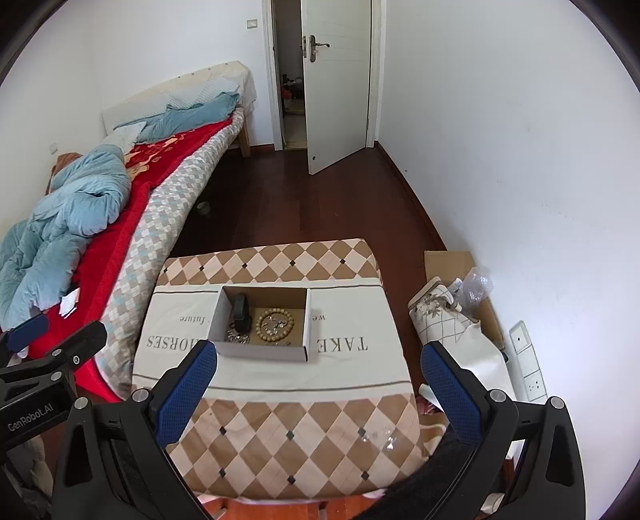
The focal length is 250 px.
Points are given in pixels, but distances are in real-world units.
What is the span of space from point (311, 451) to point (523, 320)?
74.2cm

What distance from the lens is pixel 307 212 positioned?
146.0 centimetres

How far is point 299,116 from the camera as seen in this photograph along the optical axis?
9.748ft

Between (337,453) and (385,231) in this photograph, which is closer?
(337,453)

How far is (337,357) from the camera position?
0.443m

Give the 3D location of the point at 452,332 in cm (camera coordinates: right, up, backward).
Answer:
(44.2, -20.0, -71.5)

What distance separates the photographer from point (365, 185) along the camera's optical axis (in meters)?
1.661

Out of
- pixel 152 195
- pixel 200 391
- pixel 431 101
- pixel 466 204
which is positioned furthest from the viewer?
pixel 431 101

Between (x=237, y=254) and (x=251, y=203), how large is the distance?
1039mm

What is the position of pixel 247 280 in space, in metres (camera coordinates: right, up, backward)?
(-0.167, -0.021, -0.563)

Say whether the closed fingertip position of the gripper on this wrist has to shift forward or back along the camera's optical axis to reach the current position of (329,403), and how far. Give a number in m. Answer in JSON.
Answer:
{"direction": "forward", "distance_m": 0.257}

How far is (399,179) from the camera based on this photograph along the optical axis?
5.429ft

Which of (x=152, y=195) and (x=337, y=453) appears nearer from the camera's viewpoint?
(x=337, y=453)

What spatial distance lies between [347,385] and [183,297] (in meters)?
0.424

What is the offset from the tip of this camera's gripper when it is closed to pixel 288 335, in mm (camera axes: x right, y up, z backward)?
(-61, -88, -344)

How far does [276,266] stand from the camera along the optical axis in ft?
1.935

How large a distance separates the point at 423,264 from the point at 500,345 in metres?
0.604

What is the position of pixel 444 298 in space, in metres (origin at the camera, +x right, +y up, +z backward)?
(0.438, -0.094, -0.780)

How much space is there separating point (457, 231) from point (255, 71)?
1.930m

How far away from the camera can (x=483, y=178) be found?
2.481 ft

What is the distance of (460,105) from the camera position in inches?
30.20

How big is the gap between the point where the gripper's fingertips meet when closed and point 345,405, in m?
0.323

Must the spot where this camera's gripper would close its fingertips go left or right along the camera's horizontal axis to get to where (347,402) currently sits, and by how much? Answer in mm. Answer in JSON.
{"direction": "right", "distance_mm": 48}

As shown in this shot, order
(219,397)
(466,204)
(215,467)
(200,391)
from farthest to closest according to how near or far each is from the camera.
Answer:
(466,204) → (219,397) → (215,467) → (200,391)

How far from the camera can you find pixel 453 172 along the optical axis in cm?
97.1

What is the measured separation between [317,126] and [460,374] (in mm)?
1777

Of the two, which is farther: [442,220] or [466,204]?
[442,220]
